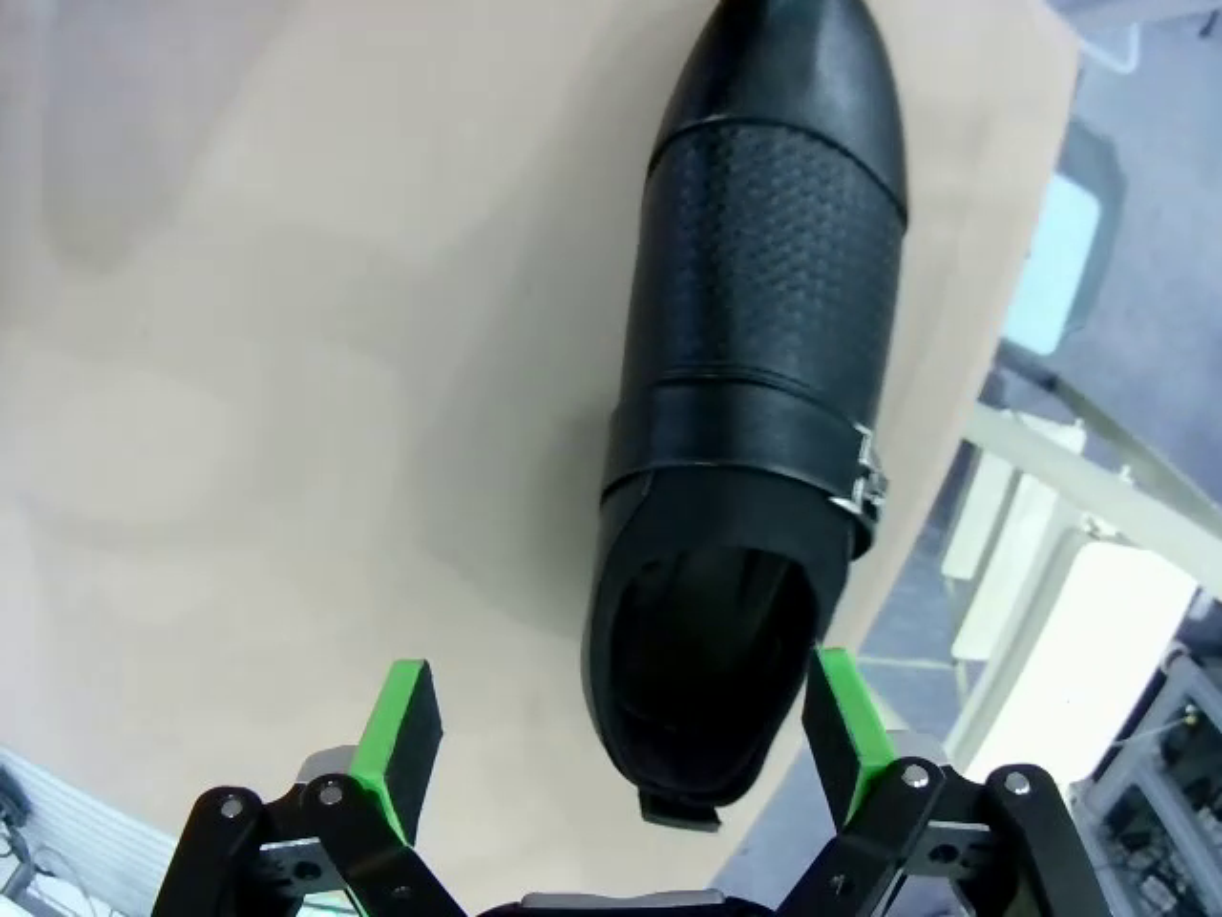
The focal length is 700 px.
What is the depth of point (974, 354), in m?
0.235
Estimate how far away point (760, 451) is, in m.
0.152
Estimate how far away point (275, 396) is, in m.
0.248
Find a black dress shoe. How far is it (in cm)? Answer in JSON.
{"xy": [745, 486], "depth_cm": 15.0}
